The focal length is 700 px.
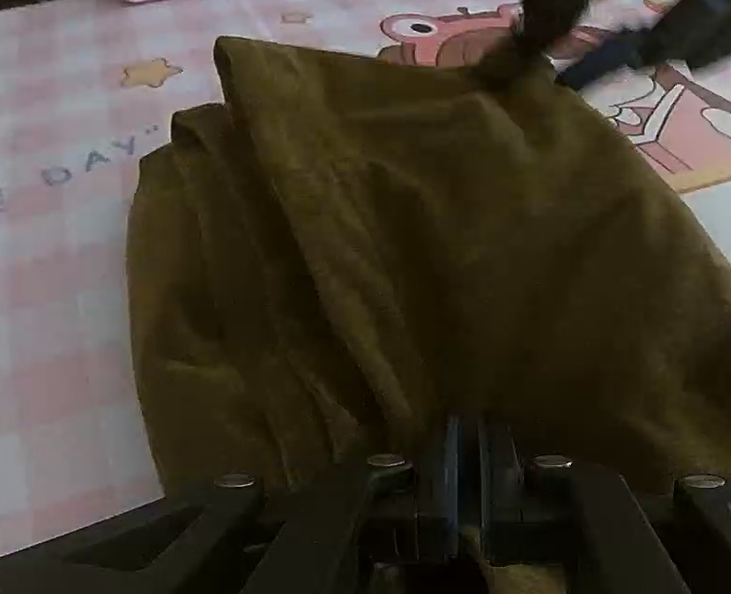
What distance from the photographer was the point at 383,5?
0.446m

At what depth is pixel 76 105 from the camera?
33.2 cm

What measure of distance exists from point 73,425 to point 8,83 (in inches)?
9.83

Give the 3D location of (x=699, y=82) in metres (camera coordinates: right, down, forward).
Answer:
(0.214, -0.139, 0.398)

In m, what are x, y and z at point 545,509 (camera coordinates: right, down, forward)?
(0.026, 0.032, 0.098)

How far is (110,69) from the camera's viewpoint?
1.187ft

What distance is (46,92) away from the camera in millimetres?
343

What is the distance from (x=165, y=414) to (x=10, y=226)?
0.150 meters

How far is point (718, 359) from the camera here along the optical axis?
0.553ft

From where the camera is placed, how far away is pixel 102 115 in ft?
1.067

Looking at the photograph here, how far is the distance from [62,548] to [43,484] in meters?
0.119

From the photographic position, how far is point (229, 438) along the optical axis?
6.29 inches

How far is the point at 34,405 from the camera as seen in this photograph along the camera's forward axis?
202 mm

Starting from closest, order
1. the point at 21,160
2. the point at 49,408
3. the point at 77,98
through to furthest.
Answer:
the point at 49,408, the point at 21,160, the point at 77,98

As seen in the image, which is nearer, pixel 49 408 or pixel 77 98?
pixel 49 408

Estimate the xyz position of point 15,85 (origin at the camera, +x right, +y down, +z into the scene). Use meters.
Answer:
(-0.204, -0.116, 0.349)

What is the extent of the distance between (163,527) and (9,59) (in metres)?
0.390

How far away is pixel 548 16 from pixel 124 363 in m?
0.190

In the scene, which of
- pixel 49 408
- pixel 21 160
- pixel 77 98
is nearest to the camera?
pixel 49 408

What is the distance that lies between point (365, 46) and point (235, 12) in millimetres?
99

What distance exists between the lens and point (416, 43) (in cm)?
40.2
